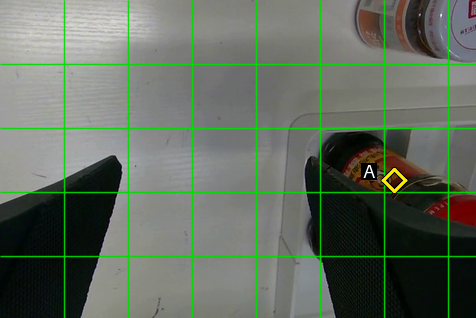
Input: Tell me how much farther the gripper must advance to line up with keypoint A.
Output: That'd be 3.2 centimeters.
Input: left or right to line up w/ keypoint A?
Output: Keypoint A? right.
